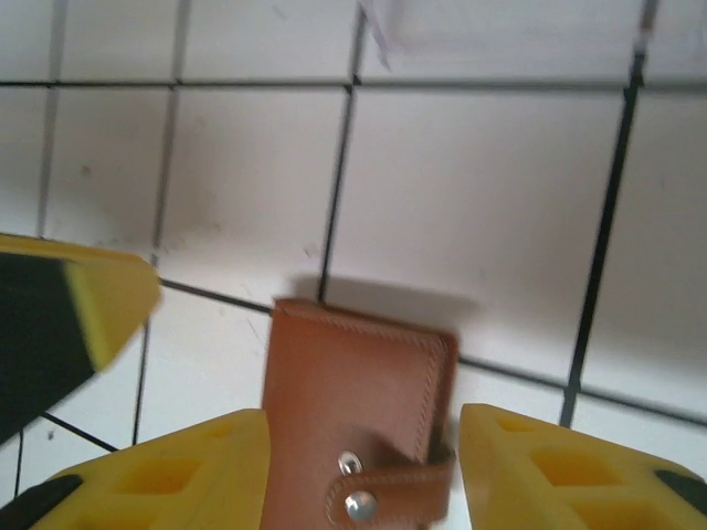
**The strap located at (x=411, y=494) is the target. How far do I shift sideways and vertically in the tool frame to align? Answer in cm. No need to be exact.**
2 centimeters right / 6 centimeters down

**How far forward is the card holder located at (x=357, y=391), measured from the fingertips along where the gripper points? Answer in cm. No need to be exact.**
about 5 centimeters

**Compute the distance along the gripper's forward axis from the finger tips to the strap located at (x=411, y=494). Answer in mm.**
about 30 millimeters

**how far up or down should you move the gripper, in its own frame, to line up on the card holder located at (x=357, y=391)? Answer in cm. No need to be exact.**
4 centimeters down

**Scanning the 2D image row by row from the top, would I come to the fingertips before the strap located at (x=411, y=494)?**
yes

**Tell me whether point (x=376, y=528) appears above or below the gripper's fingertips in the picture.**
below

